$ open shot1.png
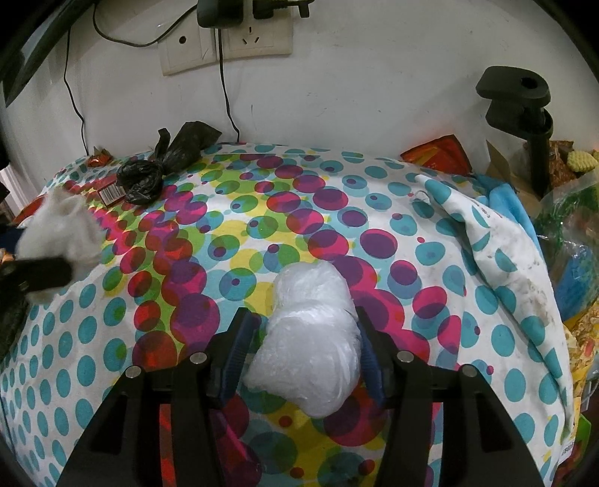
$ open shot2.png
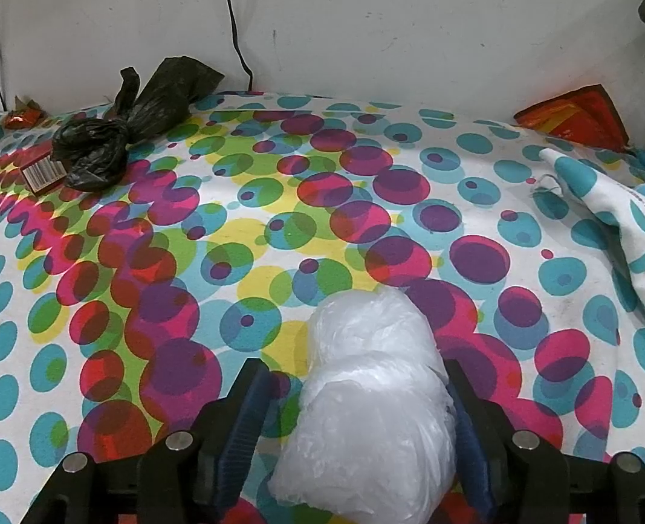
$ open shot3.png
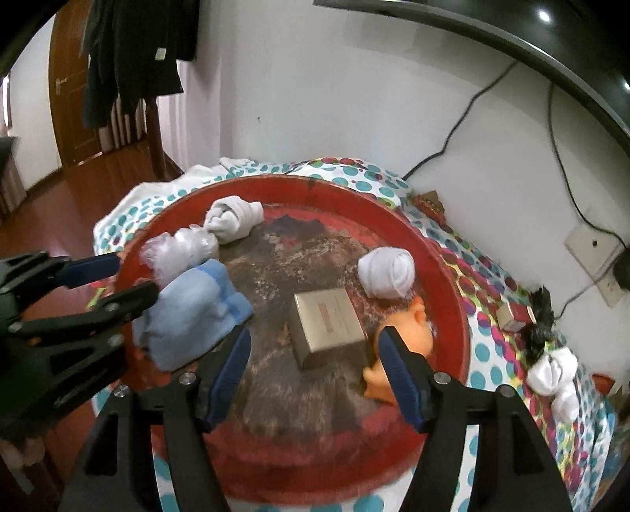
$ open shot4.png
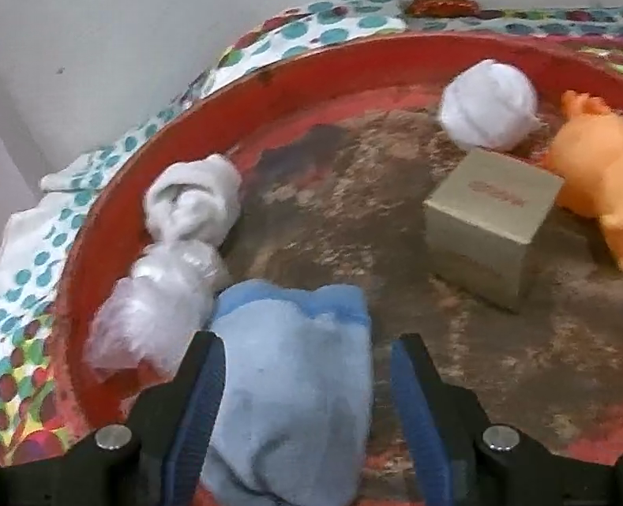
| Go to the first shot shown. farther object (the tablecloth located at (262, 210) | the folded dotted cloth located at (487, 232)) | the tablecloth |
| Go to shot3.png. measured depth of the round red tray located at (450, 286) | 21.9 centimeters |
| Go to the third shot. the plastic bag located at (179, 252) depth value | 18.5 centimeters |
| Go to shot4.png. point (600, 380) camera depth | 15.9 centimeters |
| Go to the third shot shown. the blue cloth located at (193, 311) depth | 15.7 centimeters |
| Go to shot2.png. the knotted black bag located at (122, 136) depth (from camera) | 21.2 centimeters |
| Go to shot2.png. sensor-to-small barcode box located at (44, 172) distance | 20.9 centimeters |
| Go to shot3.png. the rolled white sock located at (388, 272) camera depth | 20.9 centimeters |
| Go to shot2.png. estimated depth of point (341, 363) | 9.6 centimeters |
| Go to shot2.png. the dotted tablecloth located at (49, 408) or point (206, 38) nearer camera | the dotted tablecloth located at (49, 408) |
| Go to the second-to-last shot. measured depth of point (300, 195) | 30.2 centimeters |
